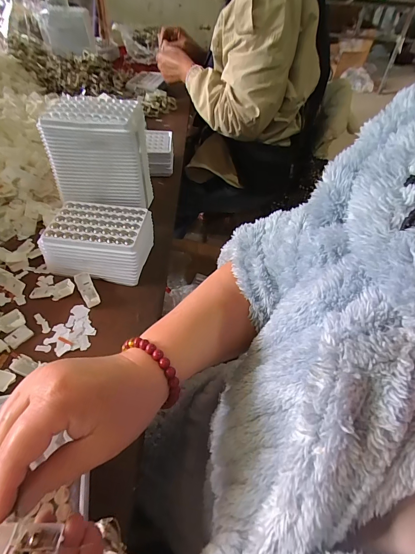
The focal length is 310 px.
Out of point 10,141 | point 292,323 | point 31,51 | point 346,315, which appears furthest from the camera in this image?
point 31,51

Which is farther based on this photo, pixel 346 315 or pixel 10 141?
pixel 10 141

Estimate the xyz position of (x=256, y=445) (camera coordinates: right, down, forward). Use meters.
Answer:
(0.034, 0.117, 0.218)

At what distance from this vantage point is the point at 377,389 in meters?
0.14

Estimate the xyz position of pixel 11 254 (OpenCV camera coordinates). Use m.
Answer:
(-0.276, -0.031, 0.440)

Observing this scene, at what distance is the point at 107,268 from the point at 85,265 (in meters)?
0.03

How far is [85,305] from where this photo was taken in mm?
413

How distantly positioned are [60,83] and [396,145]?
3.477 ft

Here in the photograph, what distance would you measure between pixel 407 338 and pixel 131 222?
37.0cm

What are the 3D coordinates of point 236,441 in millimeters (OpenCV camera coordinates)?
(22, 127, 242)

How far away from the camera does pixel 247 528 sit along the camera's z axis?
0.20m

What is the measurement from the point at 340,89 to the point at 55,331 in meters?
1.13

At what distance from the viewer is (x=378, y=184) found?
173 mm

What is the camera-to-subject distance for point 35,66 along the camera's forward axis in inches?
39.02

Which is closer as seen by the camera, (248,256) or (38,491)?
(38,491)

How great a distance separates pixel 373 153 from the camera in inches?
7.26

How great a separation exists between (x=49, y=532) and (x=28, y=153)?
57.8 cm

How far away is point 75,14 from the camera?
0.98m

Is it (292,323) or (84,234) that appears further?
(84,234)

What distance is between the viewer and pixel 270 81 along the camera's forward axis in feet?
2.45

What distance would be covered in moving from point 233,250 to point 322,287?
163mm

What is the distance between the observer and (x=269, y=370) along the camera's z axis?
23.5cm

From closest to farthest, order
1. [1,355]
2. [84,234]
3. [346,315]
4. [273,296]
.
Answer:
[346,315] → [273,296] → [1,355] → [84,234]
